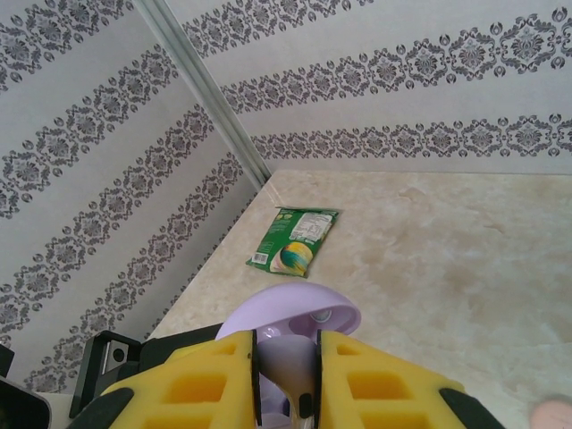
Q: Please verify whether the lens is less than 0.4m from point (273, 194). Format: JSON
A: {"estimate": false}
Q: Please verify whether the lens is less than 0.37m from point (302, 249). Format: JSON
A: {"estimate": false}
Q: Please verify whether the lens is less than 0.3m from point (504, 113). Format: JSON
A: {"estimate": false}
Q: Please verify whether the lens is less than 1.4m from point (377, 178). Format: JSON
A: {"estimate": true}
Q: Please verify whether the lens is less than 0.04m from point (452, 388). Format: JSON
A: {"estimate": false}
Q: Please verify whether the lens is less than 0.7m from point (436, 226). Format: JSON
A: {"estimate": true}
